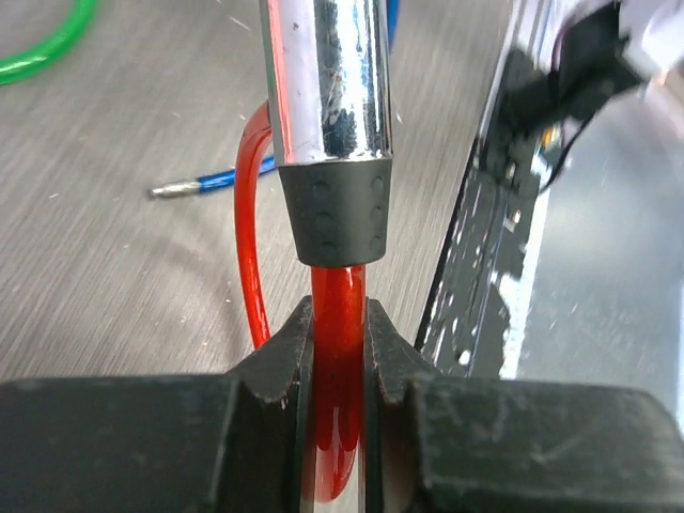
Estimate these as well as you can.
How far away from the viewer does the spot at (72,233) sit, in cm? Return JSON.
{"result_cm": 26.9}
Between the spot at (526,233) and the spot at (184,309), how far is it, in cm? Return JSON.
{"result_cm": 38.9}
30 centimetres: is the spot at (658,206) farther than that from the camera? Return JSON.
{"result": true}
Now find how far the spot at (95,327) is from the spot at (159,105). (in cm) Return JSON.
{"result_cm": 16.5}
